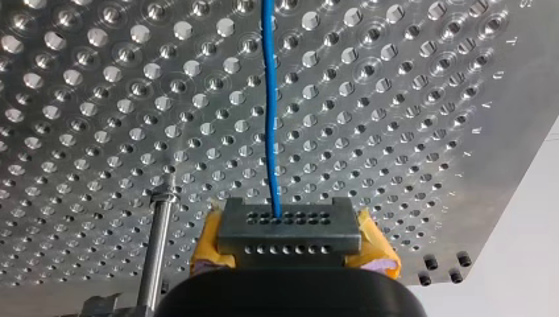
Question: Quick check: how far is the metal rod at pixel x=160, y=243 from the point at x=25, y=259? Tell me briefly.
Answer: Estimated: 5.8 in.

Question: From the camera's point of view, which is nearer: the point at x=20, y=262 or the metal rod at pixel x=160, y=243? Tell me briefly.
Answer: Closer: the metal rod at pixel x=160, y=243

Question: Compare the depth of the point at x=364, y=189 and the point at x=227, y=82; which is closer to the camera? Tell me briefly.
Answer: The point at x=227, y=82.

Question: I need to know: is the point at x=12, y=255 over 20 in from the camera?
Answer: no

